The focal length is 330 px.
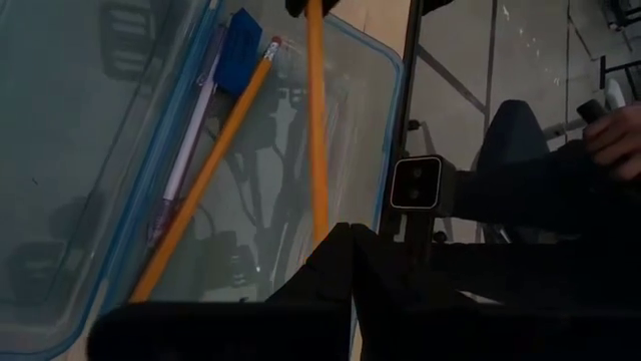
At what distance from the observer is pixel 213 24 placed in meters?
0.195

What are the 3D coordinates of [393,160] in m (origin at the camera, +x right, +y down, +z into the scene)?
(0.064, -0.021, 0.295)

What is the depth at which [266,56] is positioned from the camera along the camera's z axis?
21.8 centimetres

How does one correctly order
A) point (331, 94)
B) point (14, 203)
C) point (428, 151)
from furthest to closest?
point (428, 151) → point (331, 94) → point (14, 203)

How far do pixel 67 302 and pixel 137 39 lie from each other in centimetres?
13.4

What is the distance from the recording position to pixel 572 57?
349.1cm

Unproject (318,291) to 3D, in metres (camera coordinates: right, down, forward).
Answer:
(-0.001, 0.020, 0.061)

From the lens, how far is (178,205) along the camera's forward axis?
17.9 centimetres

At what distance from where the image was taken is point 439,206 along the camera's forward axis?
9.80 inches

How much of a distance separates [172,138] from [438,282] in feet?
0.532

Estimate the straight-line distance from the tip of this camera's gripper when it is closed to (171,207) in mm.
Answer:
115

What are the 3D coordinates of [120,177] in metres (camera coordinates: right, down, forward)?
(-0.102, -0.003, 0.163)

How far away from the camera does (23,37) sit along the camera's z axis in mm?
143

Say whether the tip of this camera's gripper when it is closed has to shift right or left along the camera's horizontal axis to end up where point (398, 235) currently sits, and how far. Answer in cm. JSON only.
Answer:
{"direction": "right", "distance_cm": 5.4}

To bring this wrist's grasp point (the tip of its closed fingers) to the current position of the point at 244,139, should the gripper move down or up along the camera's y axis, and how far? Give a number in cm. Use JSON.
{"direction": "up", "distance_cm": 4.7}

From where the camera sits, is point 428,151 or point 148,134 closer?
point 148,134

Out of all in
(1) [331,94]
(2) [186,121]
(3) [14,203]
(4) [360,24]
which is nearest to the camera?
(3) [14,203]

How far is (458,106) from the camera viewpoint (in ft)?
6.573

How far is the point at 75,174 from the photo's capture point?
151mm

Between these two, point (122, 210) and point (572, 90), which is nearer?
point (122, 210)

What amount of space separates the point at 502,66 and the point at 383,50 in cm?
263.6

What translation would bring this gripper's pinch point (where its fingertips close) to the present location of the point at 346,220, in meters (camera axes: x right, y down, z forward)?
(0.008, 0.010, 0.149)

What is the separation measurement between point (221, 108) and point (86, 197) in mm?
86

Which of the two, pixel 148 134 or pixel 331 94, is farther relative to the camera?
pixel 331 94

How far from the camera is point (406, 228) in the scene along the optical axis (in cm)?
27.3

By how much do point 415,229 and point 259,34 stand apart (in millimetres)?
187

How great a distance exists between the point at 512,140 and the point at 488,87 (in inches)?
53.06
